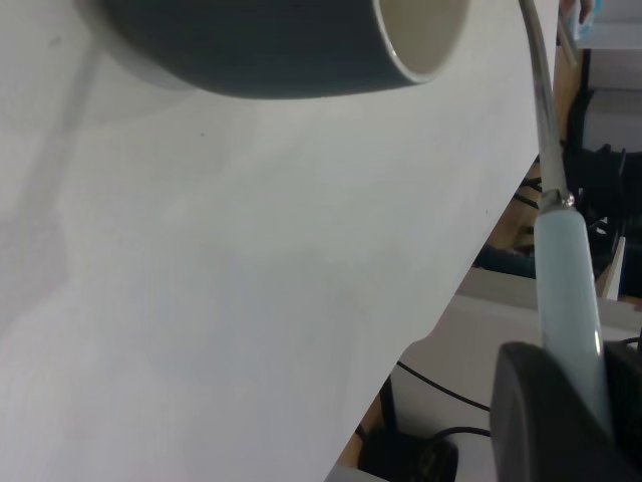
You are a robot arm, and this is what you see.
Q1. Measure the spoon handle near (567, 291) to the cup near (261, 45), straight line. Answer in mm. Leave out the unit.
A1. 99

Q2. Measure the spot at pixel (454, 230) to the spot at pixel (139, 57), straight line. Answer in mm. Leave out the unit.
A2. 365

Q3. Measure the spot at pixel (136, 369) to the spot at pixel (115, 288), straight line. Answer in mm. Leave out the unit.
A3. 34

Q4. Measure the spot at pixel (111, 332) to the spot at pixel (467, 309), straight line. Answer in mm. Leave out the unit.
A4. 1956

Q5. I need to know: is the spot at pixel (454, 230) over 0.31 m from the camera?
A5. Yes.

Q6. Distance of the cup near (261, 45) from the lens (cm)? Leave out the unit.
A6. 16.2

